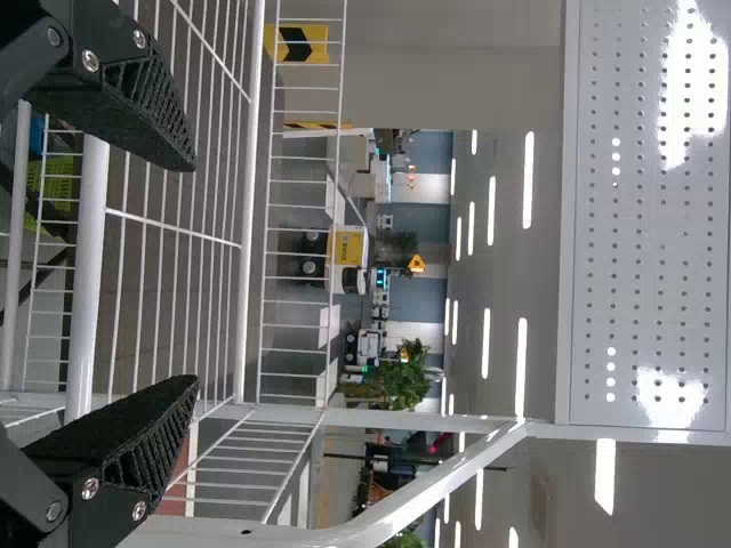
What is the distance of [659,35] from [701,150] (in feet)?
0.435

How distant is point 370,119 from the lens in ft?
7.188

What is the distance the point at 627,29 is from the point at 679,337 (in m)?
0.339

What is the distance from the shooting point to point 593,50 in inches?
19.13

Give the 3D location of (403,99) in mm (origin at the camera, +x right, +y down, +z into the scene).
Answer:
(143, -744, 1944)

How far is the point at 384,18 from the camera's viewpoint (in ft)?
5.053

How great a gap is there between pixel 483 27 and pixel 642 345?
136.7cm

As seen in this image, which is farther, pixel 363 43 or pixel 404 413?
pixel 363 43

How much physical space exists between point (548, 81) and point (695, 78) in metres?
1.381

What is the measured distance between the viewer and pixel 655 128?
481mm

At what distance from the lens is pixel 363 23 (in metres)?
1.549

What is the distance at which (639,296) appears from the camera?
18.78 inches

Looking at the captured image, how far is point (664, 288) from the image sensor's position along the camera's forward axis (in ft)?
1.564

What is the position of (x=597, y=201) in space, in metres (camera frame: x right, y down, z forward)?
(0.244, -0.075, 0.481)

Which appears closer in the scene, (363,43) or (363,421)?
(363,421)

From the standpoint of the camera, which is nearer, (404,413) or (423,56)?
(404,413)

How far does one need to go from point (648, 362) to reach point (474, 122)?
1.875m

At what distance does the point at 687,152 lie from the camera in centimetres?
48.0

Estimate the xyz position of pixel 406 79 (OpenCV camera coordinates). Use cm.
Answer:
(13.9, -75.6, 176.2)

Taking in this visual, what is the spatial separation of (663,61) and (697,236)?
0.639 feet

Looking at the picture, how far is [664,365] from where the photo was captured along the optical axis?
0.475 m
